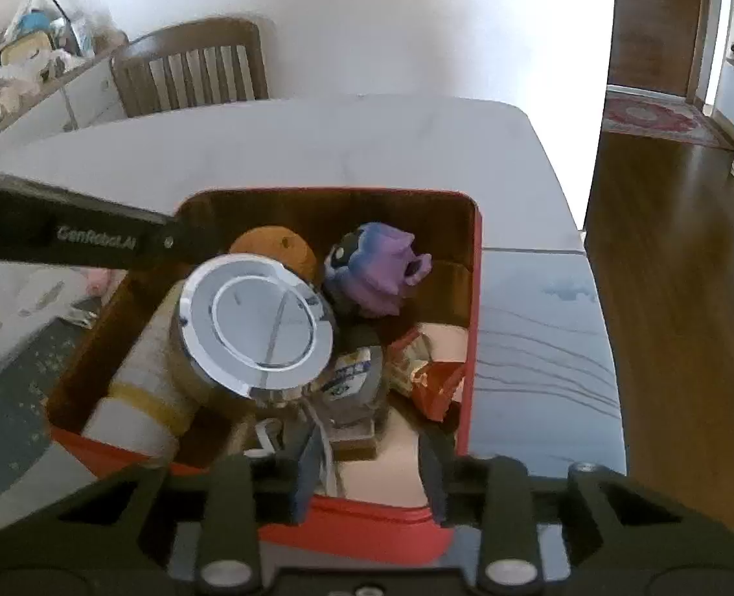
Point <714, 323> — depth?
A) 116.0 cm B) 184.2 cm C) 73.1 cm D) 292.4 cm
A
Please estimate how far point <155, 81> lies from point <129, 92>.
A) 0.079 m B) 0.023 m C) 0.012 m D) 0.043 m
A
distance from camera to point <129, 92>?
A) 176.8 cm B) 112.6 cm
B
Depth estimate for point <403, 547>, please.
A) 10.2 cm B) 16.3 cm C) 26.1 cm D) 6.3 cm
B
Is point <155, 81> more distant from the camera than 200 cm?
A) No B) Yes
A
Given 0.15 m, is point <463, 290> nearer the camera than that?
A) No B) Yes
A
